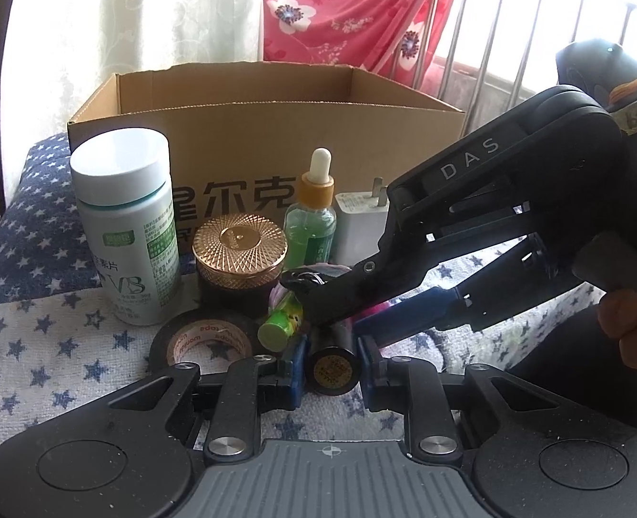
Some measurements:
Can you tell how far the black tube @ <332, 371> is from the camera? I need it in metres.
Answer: 0.122
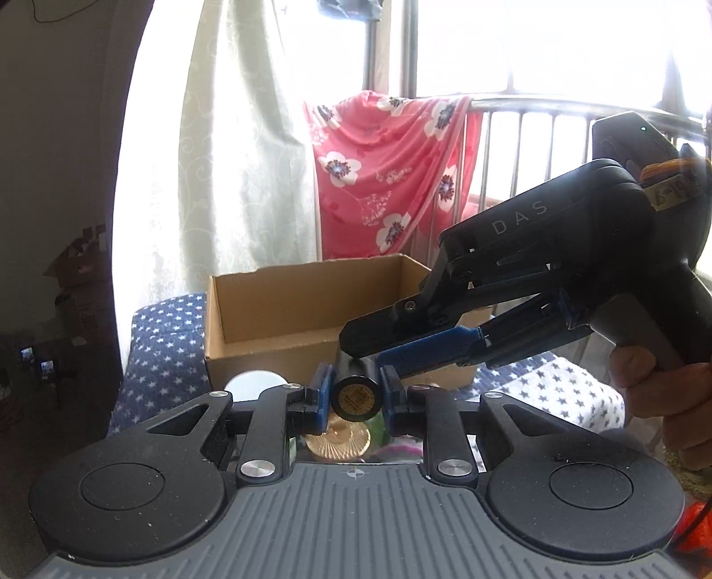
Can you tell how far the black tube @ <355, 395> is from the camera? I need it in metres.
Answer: 0.121
